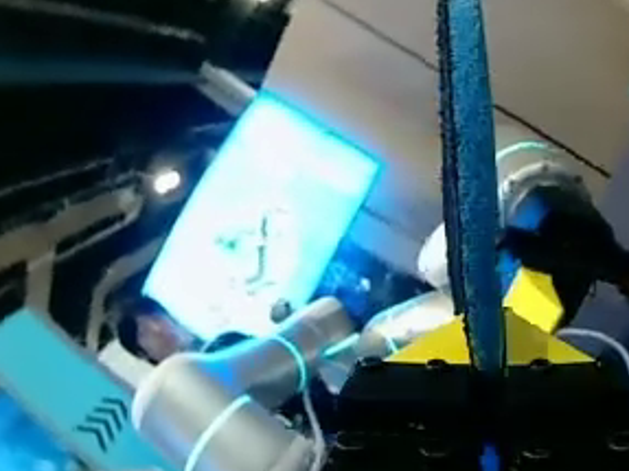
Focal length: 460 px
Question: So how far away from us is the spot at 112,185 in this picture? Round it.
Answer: Its depth is about 5.99 metres.

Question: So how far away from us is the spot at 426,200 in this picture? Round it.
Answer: Its depth is about 2.05 metres.

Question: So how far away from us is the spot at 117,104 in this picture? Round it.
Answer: Its depth is about 5.49 metres.

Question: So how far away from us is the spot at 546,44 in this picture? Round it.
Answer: Its depth is about 1.55 metres.

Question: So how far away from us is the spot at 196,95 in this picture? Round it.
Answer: Its depth is about 6.00 metres.

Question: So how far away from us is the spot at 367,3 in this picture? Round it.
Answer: Its depth is about 1.75 metres.

